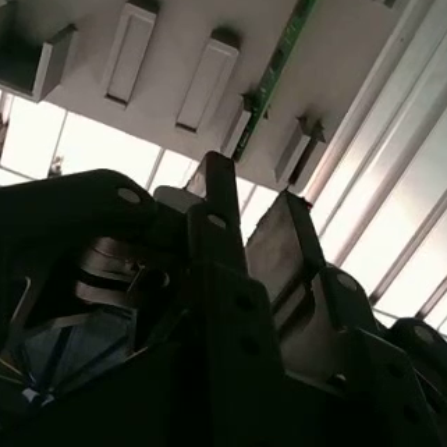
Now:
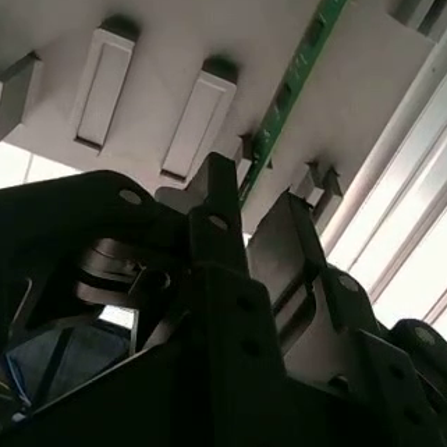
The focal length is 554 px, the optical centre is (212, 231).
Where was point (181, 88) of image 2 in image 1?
[193, 54]
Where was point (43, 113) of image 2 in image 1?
[79, 76]
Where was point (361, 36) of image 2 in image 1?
[339, 11]
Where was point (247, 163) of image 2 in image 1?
[247, 115]
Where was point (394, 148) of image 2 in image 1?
[369, 106]
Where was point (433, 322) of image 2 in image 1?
[406, 261]
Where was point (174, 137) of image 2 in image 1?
[187, 94]
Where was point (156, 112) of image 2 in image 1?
[172, 74]
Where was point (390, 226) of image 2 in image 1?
[367, 174]
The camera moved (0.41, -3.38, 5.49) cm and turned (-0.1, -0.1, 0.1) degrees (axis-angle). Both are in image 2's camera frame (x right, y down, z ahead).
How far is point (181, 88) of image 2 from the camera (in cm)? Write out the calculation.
In image 1: (193, 54)
Lens distortion: small
Without the rotation = (193, 54) rotated by (0.1, 0.1, -0.1) degrees = (194, 53)
Shift in y = 53 - 88 = -35 px
Pixels from centre = 53 - 231 = -178 px
Depth = (focal length * move down - pixels from centre * move ahead) / shift = (554 * (-3.38) - (-178) * 5.49) / (-35) = (-1872.52 - (-977.22)) / (-35) = -895.3 / (-35) = 25.6 cm
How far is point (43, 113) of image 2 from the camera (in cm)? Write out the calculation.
In image 1: (79, 76)
Lens distortion: small
Without the rotation = (79, 76) rotated by (0.1, 0.1, -0.1) degrees = (80, 75)
Shift in y = 75 - 113 = -38 px
Pixels from centre = 75 - 231 = -156 px
Depth = (focal length * move down - pixels from centre * move ahead) / shift = (554 * (-3.38) - (-156) * 5.49) / (-38) = (-1872.52 - (-856.44)) / (-38) = -1016.08 / (-38) = 26.7 cm
